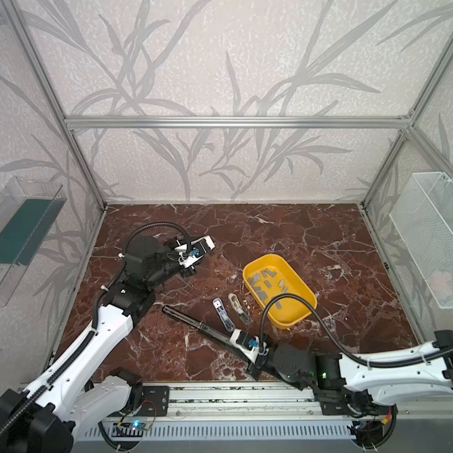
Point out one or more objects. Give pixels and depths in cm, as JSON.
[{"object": "white mini stapler", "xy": [238, 307], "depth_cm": 90.7}, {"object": "pink object in basket", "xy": [441, 282], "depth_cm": 74.5}]
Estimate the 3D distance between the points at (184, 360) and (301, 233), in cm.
65.1
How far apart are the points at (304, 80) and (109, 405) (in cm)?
102.4
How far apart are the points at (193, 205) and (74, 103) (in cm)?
57.5
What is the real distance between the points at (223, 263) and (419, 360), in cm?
66.4
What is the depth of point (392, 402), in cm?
61.9
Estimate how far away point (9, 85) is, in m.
0.743
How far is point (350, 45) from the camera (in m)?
0.811
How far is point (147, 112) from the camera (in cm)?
95.9
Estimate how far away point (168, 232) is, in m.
1.136
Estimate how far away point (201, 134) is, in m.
1.026
